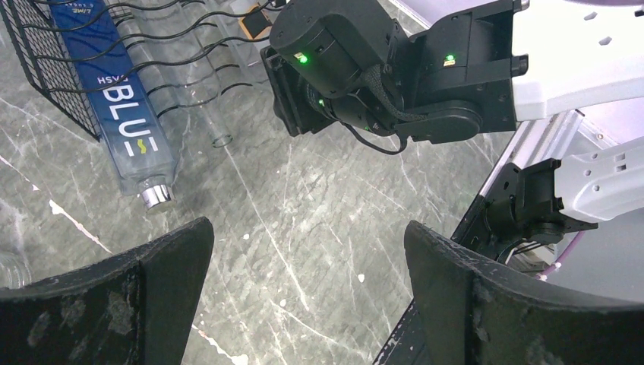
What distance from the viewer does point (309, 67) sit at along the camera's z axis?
22.4 cm

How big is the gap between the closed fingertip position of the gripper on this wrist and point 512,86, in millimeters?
152

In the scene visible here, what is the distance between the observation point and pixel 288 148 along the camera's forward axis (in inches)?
18.45

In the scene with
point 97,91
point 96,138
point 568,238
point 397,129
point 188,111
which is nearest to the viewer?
point 397,129

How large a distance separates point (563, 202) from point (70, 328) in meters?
0.421

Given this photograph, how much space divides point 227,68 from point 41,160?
267mm

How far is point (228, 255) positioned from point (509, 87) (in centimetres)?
34.7

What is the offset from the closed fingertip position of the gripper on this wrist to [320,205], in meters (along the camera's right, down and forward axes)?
(0.005, 0.012, 0.303)

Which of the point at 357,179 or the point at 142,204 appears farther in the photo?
the point at 357,179

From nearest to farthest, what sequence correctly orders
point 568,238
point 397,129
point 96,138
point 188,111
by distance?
point 397,129
point 96,138
point 188,111
point 568,238

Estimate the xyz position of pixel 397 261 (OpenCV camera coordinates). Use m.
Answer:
(0.105, 0.105, 0.449)

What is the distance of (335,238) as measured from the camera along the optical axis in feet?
1.451

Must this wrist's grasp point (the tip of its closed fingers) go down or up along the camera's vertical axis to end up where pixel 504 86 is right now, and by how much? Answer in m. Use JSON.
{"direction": "up", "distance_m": 0.076}

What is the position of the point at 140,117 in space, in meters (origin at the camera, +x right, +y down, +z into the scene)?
(-0.204, -0.076, 0.368)

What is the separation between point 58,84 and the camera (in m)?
0.352

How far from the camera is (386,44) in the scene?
218mm

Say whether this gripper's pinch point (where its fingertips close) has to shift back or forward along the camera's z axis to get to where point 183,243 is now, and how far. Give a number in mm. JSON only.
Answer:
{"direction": "back", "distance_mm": 33}

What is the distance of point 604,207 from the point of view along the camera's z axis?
12.78 inches

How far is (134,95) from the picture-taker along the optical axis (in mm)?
377

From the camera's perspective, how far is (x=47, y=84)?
0.330m

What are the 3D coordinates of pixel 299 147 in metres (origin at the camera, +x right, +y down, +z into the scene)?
(-0.031, -0.054, 0.472)

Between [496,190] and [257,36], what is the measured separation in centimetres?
41.5

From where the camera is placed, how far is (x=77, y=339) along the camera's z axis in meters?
0.066

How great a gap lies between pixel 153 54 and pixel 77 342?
49.4cm

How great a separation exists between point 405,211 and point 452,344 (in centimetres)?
38.7

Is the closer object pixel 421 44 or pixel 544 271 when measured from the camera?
pixel 421 44
